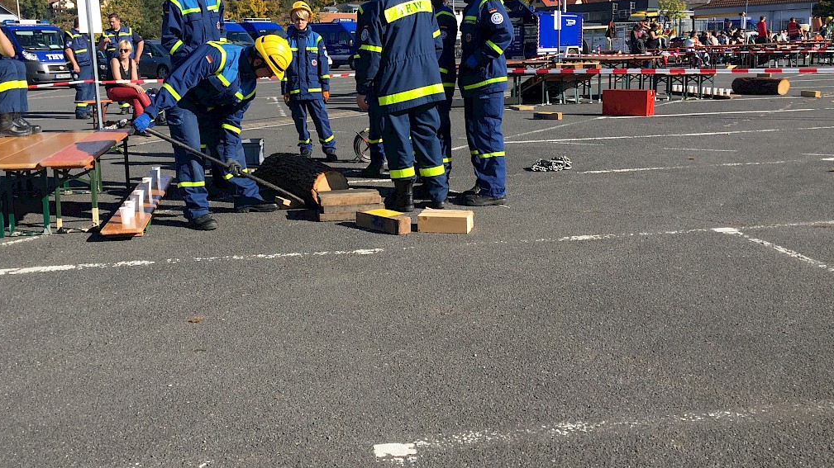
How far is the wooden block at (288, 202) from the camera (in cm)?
734.6
